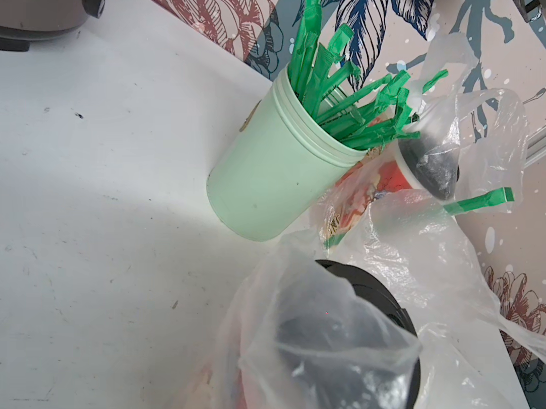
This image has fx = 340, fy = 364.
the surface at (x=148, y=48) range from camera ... 18.7in
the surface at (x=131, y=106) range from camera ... 16.0in
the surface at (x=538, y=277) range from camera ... 25.6in
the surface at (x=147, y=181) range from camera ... 14.3in
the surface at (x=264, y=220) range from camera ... 14.6in
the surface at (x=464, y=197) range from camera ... 13.8in
